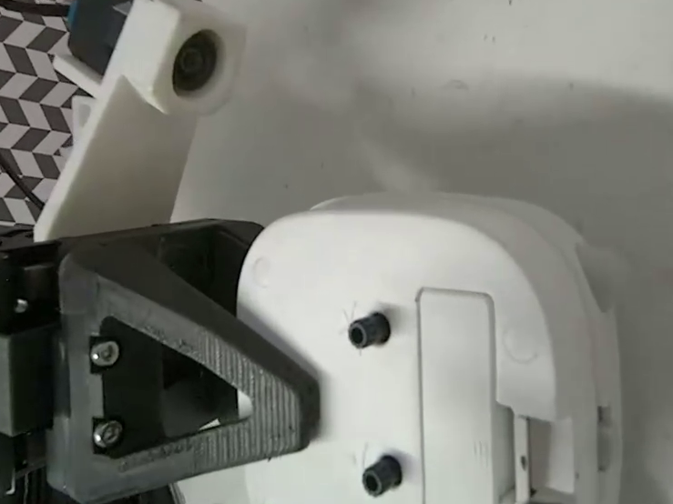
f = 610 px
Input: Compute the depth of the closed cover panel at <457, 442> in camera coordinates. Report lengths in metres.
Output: ~0.121 m
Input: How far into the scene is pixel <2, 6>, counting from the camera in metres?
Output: ~0.534 m
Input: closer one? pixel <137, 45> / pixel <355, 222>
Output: pixel <355, 222>
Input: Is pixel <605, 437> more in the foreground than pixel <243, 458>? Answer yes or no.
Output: yes
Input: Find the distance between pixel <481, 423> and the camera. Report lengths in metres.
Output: ~0.118 m
